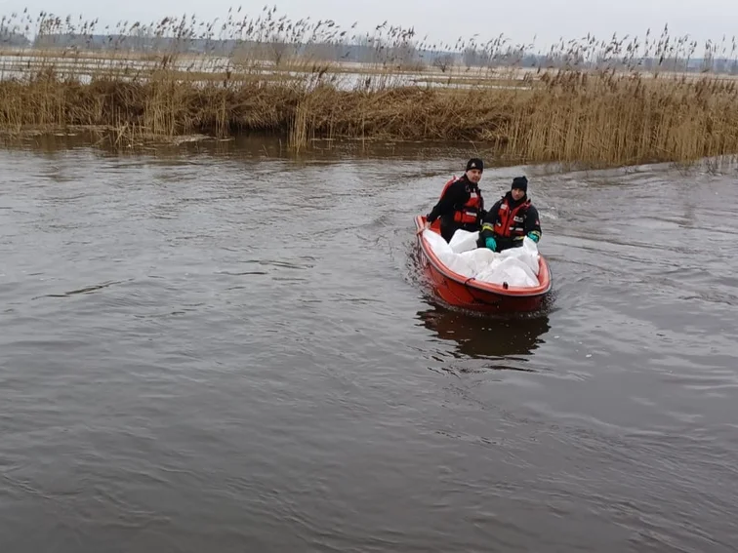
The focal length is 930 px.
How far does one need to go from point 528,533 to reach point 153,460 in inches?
89.1

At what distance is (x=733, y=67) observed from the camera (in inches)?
868

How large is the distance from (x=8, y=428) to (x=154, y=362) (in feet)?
4.79

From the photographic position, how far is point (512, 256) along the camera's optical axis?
28.2 feet

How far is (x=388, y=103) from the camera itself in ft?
76.2

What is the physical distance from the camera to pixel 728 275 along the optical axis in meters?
10.5

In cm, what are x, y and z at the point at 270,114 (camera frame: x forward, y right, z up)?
(2219, -234, 387)

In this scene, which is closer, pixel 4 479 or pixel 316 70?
pixel 4 479

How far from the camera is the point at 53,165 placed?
16.7 m

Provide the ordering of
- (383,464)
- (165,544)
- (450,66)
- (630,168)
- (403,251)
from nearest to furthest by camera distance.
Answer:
(165,544) → (383,464) → (403,251) → (630,168) → (450,66)

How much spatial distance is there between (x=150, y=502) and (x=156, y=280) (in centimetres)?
477

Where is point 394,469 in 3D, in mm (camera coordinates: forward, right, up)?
(5537, 156, -1157)

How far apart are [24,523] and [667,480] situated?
361 centimetres

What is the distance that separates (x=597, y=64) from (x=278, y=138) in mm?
7502

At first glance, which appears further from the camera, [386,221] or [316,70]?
[316,70]

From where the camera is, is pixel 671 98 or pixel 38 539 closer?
pixel 38 539

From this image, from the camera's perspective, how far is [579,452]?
5.82 meters

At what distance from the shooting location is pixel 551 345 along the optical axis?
7.94m

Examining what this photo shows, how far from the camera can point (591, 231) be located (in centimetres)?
1294

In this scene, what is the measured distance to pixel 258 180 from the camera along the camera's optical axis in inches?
640

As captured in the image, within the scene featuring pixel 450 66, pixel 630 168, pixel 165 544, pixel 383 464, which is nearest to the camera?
pixel 165 544

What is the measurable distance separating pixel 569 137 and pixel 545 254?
25.2ft

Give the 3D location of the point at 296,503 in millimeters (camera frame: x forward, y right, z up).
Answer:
(5106, -399, -1251)
